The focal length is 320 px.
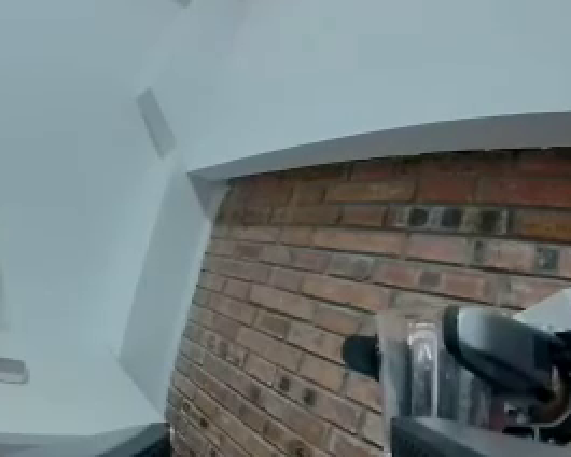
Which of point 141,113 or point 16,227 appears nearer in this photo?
point 16,227

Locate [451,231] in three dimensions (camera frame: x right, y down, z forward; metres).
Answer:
(0.300, 0.001, 0.555)

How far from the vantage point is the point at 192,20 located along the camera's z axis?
106.2cm

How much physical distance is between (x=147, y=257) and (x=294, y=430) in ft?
2.218

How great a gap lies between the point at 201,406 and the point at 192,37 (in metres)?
1.216

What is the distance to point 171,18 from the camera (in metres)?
1.147

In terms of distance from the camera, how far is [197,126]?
108.8 centimetres

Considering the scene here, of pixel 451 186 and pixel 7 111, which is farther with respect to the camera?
pixel 7 111

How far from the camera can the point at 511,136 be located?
1.482ft

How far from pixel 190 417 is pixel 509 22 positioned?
3.979 feet

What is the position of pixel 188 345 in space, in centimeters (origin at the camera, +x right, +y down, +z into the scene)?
(-31.8, 37.8, 98.8)

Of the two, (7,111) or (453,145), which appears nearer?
(453,145)

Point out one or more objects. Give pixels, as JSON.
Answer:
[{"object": "cup", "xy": [416, 369]}]

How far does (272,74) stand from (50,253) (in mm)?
858

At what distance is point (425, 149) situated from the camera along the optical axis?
1.899 feet

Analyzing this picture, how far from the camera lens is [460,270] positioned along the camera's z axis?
20.41 inches

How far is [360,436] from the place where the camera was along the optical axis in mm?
520

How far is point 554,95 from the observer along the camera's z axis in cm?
36.8
